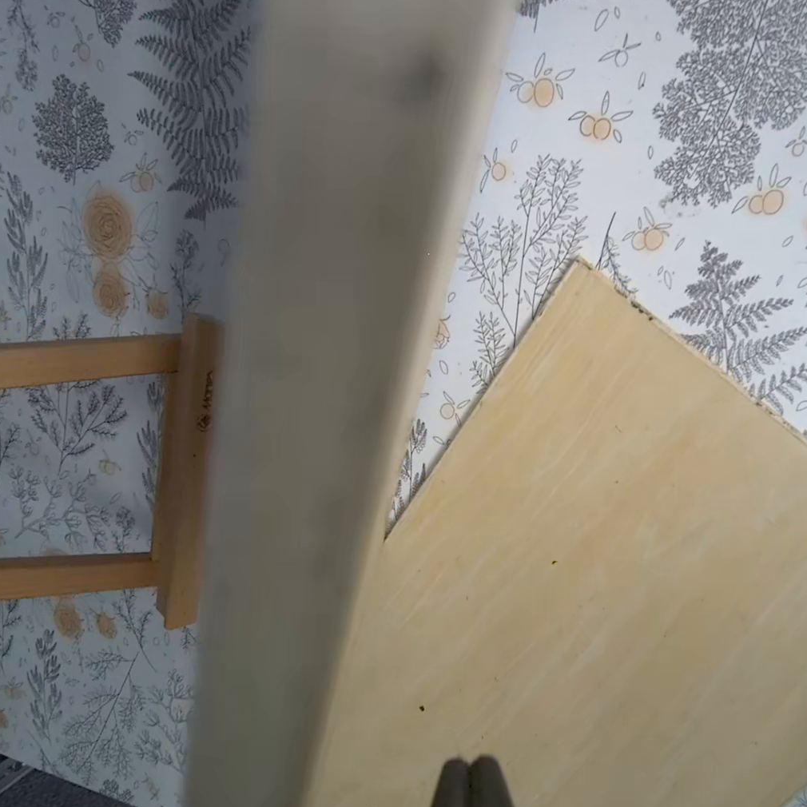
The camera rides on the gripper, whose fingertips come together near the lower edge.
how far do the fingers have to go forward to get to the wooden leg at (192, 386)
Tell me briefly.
Still 0.240 m.
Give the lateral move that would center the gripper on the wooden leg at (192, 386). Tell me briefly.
0.158 m left or so.
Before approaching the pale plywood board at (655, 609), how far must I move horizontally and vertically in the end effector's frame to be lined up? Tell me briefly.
You'd move 0.117 m right and 0.130 m down.
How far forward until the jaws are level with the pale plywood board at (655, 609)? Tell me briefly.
Around 0.197 m forward.
